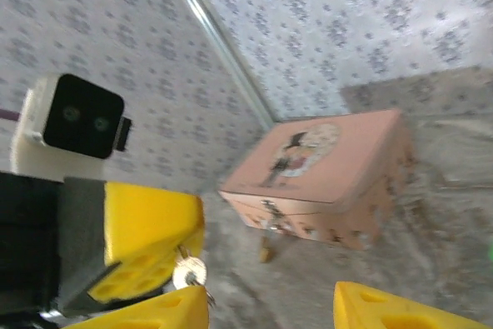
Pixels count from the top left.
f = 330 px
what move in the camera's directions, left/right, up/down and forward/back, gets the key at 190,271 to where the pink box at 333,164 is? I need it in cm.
10.5 centimetres right / 4.5 centimetres up / 29.6 centimetres forward
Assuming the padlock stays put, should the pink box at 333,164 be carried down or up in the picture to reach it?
Down
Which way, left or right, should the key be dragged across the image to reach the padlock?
Right
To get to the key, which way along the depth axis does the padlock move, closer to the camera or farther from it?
Closer
